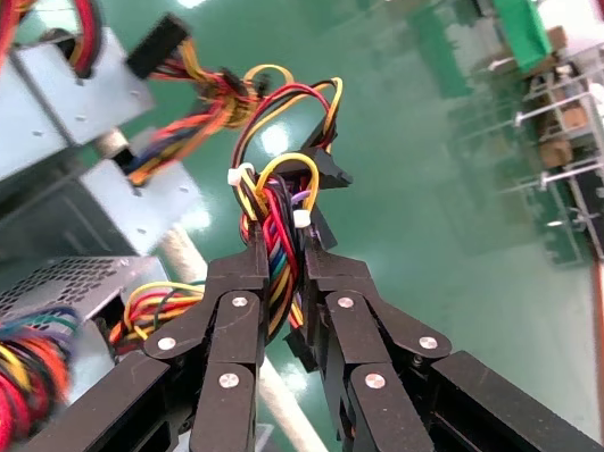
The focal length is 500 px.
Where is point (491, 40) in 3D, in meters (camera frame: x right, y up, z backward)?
(1.801, 1.780, -4.974)

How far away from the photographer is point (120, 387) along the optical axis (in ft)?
0.278

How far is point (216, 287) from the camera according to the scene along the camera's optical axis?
12.0cm

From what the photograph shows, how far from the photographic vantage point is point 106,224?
0.285 meters

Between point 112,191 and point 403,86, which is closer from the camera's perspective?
point 112,191

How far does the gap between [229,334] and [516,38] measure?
191.98 inches

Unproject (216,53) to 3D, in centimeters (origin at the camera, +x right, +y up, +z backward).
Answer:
(-34.6, 69.3, -198.1)

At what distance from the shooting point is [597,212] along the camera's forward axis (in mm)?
4996

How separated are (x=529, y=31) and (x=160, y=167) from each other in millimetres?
4694

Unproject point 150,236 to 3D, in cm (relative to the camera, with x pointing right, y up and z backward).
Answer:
(-9.4, -0.7, -30.1)

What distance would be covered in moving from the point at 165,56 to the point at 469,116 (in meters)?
4.075

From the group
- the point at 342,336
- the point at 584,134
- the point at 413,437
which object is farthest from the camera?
the point at 584,134

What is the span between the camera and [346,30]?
290.2 cm

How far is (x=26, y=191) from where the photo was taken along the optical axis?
29.7 centimetres

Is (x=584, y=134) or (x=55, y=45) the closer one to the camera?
(x=55, y=45)

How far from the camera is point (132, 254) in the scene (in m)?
0.293

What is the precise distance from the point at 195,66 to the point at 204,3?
1.873m

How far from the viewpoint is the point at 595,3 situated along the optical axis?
4.739 metres

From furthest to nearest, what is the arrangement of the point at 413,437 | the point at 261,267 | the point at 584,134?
1. the point at 584,134
2. the point at 261,267
3. the point at 413,437

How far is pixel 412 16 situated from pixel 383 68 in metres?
0.861

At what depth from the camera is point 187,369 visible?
9.7cm

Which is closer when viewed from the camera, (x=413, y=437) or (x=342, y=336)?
(x=413, y=437)

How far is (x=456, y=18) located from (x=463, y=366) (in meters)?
4.857
